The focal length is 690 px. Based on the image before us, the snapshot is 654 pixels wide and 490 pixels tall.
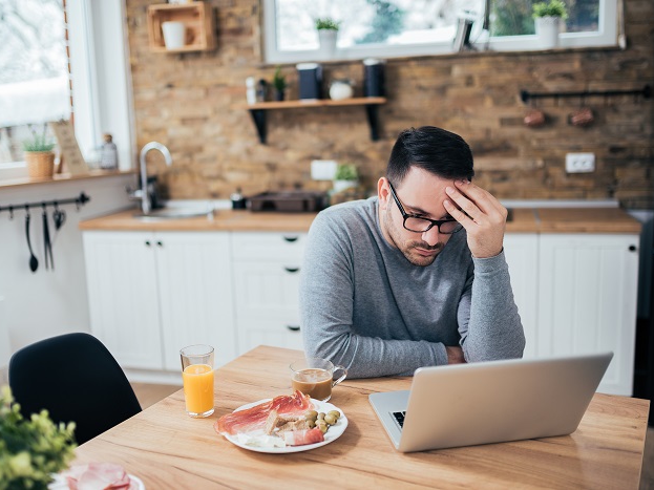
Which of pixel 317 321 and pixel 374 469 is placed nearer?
pixel 374 469

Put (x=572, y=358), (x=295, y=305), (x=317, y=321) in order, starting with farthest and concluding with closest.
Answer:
(x=295, y=305) > (x=317, y=321) > (x=572, y=358)

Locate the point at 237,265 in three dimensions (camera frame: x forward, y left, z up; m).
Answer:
(3.43, 0.44, -0.10)

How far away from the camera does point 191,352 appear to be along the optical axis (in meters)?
1.50

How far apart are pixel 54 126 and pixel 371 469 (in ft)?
9.70

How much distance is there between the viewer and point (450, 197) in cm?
165

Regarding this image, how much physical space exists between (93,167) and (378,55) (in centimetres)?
177

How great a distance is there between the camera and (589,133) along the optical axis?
3528 millimetres

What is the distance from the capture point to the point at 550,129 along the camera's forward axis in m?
3.57

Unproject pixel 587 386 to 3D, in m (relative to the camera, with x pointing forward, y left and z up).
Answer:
(1.24, -0.46, -0.25)

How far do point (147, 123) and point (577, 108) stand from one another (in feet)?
7.94

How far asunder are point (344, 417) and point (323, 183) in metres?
2.63

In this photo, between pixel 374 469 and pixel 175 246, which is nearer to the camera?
pixel 374 469

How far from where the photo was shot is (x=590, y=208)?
3.53 meters

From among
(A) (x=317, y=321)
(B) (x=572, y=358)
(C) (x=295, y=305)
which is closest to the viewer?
(B) (x=572, y=358)

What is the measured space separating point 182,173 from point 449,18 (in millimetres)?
1768

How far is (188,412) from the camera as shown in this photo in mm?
1433

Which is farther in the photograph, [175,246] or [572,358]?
[175,246]

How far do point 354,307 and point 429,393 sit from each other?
0.73 metres

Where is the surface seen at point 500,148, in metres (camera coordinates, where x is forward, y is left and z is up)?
(3.64, -0.91, 0.51)

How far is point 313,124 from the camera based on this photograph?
389 centimetres

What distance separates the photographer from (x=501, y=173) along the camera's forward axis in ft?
12.0

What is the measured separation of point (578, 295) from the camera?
311 centimetres
